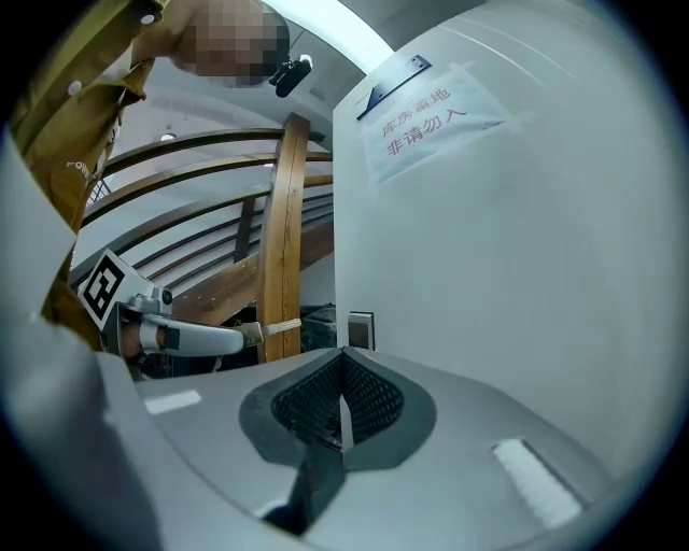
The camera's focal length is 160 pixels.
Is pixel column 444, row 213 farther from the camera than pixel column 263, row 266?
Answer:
no
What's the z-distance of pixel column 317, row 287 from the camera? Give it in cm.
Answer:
224.1cm or so.
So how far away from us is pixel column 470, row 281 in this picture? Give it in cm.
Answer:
Maybe 19.5cm.
